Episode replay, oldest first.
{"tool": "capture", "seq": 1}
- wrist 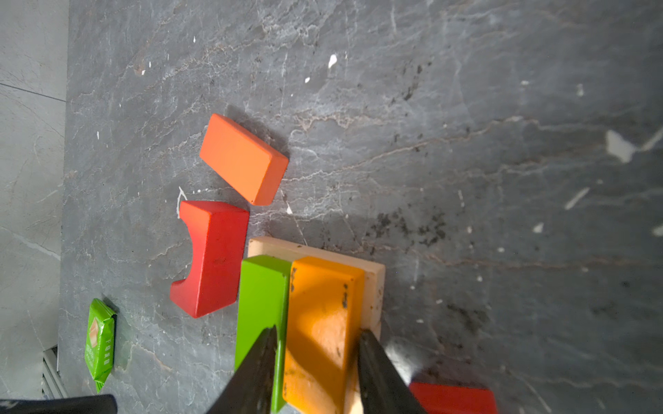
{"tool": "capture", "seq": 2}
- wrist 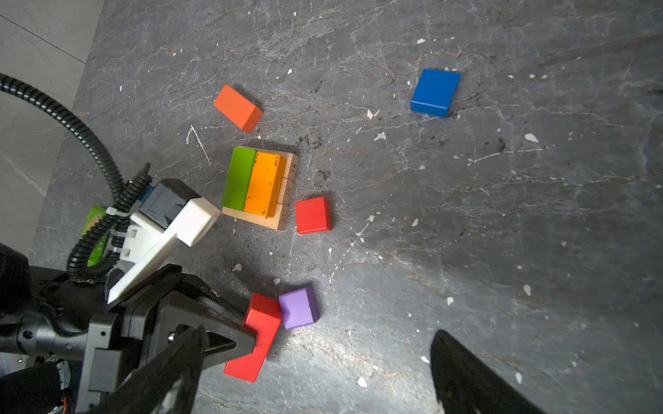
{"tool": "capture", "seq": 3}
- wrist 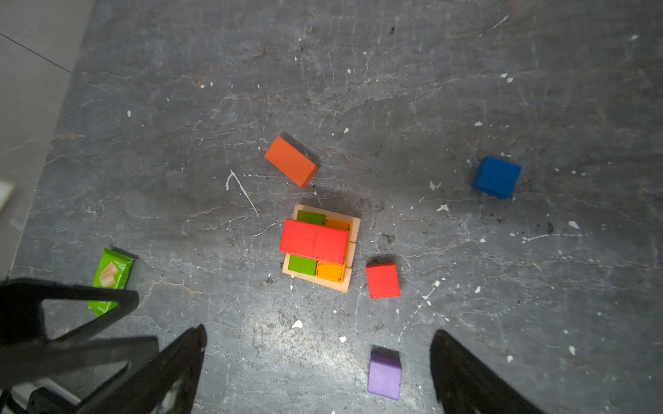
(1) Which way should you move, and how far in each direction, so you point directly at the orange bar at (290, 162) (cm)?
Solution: 2.7 cm to the left and 1.0 cm up.
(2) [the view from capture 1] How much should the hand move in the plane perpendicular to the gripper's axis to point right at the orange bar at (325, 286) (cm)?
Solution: 0.4 cm to the right and 2.1 cm up.
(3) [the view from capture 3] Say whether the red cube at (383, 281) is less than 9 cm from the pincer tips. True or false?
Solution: False.
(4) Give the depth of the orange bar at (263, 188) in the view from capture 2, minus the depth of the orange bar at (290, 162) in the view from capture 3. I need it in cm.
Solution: -4.4 cm.
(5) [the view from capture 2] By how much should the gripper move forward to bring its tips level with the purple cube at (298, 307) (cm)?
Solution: 8.9 cm.
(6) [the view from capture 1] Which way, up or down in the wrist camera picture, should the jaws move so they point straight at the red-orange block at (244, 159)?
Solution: Up.
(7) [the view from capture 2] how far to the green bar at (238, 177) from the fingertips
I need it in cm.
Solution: 18.2 cm.
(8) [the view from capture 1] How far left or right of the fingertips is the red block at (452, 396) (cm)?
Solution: 5.2 cm to the right.
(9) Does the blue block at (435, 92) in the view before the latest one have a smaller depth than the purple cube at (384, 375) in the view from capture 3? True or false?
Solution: True.
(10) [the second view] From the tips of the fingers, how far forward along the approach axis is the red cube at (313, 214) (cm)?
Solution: 12.9 cm.
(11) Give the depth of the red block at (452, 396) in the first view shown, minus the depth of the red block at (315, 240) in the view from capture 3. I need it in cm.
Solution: -12.1 cm.
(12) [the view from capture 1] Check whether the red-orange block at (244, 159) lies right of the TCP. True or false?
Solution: False.
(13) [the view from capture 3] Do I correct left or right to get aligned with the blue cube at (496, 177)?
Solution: Right.
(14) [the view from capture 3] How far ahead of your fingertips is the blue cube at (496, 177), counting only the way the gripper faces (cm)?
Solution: 14.6 cm.
